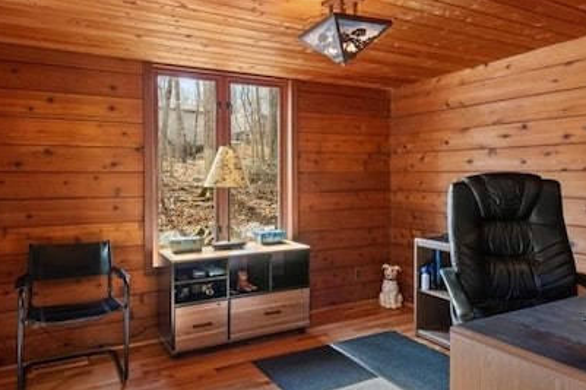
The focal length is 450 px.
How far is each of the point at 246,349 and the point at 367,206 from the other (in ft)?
6.03

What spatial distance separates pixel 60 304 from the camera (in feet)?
9.57

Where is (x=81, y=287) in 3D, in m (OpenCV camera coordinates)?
(-1.46, 0.63, 3.01)

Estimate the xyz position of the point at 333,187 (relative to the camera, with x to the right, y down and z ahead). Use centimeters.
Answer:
(36, -7, 410)

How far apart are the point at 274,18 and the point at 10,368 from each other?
2.70 metres

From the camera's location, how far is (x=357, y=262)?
4.26 m

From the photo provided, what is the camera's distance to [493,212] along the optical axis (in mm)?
2349

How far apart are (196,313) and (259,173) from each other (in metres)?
1.31

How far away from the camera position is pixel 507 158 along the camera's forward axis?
11.2 ft

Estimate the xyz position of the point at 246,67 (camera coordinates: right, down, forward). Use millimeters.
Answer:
(-368, -989, 3463)

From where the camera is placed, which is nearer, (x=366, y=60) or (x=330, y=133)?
(x=366, y=60)

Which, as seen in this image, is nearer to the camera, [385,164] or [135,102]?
[135,102]

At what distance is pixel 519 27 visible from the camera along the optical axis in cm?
270

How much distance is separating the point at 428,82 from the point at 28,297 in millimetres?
3507

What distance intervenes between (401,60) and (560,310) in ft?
7.17

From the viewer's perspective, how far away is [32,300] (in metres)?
2.85

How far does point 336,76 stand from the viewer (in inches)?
151

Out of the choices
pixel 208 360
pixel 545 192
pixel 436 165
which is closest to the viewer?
pixel 545 192

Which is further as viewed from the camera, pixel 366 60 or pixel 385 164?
pixel 385 164

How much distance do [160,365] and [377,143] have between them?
273 cm

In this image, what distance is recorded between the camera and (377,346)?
3.22 m

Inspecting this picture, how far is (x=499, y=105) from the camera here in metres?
3.46

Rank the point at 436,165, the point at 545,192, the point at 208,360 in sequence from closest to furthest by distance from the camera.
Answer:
the point at 545,192
the point at 208,360
the point at 436,165
